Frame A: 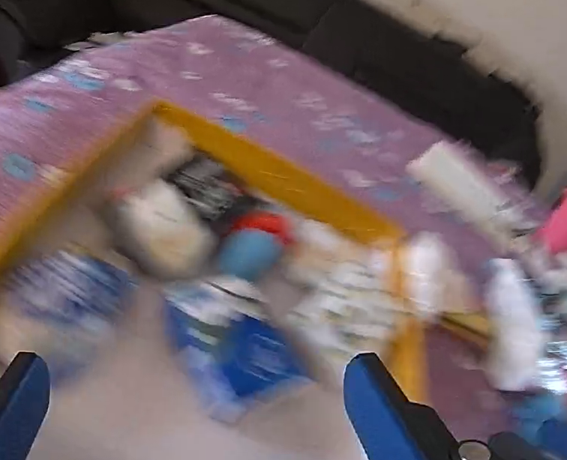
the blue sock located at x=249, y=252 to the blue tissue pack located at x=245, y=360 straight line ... 8.1 centimeters
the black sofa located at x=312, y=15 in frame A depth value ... 149.7 centimeters
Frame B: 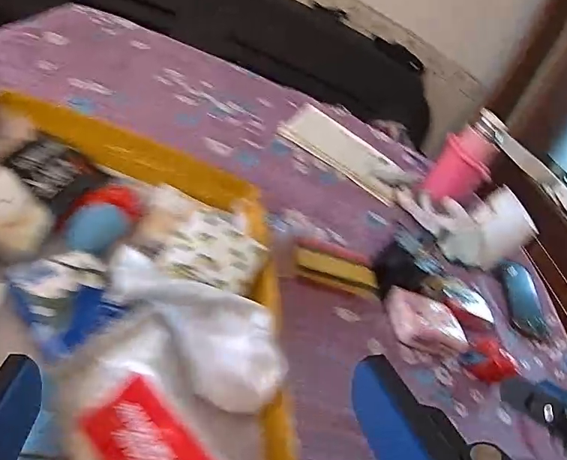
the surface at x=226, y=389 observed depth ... 22.7 centimeters
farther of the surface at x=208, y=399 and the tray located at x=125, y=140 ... The tray located at x=125, y=140
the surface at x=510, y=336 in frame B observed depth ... 54.6 centimeters
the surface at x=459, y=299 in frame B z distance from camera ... 49.2 centimeters
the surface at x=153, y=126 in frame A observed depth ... 34.6 centimeters
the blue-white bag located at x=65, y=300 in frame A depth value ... 18.9 centimeters
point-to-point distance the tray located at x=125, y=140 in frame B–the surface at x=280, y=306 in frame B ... 17.7 centimeters
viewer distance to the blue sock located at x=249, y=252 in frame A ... 28.5 centimeters
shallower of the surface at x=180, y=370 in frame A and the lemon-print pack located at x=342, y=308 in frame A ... The surface at x=180, y=370 in frame A
